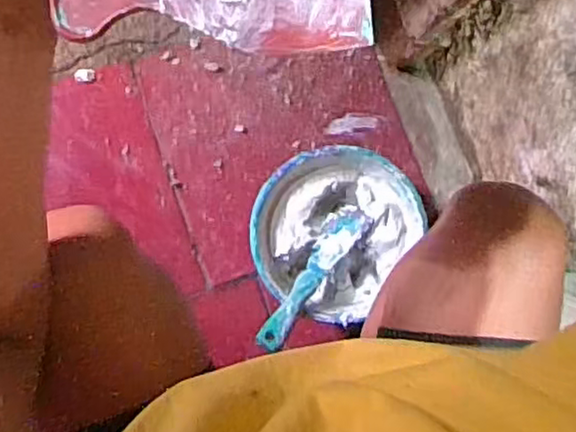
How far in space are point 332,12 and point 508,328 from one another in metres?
0.313

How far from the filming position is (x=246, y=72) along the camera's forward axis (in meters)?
0.840

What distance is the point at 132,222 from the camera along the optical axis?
80.4cm

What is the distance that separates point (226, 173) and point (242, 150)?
0.035m

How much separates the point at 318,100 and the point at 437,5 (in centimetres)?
21.9

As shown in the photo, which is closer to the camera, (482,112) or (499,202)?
(499,202)

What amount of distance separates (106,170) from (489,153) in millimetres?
457

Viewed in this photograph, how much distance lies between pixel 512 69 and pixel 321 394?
17.77 inches

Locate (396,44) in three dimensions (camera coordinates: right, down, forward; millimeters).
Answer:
(138, -218, 847)

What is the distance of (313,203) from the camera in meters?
0.786

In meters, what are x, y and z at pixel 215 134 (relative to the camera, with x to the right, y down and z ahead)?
(-0.091, -0.102, 0.833)

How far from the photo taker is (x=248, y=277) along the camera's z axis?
83.2 centimetres

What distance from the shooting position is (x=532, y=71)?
62.6 centimetres

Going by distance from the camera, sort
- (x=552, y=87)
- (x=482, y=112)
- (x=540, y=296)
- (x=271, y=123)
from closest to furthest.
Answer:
(x=540, y=296) → (x=552, y=87) → (x=482, y=112) → (x=271, y=123)

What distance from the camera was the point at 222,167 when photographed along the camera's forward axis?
0.832 m

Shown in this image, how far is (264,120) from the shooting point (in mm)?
839

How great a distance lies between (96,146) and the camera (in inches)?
31.97

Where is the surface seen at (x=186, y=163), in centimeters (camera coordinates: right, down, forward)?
(-12.5, -6.5, 82.6)

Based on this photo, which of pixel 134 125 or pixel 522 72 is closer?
pixel 522 72

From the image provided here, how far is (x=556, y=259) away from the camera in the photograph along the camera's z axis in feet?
1.652

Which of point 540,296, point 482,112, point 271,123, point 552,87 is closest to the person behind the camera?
point 540,296

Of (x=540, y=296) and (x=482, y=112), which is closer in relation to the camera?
(x=540, y=296)

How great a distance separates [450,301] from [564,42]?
9.48 inches
